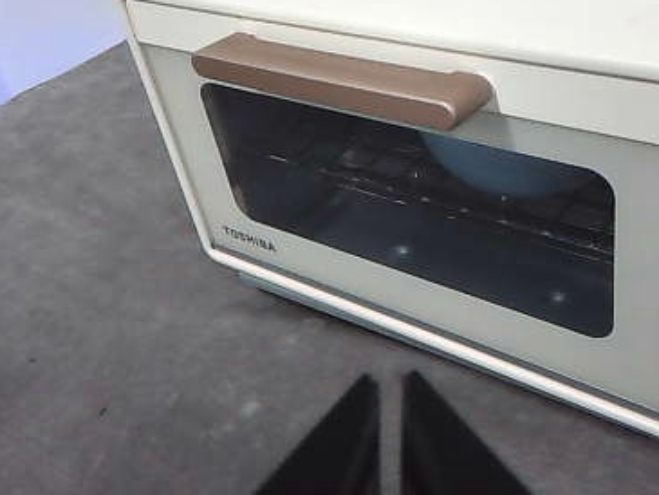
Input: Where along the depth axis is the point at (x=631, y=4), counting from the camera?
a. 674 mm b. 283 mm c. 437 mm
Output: b. 283 mm
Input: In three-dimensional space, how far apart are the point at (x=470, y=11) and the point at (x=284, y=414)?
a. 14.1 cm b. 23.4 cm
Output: b. 23.4 cm
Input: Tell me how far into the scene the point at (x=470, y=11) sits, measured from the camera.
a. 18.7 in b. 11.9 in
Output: b. 11.9 in
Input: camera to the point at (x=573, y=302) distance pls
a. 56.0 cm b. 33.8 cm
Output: b. 33.8 cm
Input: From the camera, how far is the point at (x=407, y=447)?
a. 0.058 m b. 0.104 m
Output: b. 0.104 m
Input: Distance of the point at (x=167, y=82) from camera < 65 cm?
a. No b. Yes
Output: b. Yes
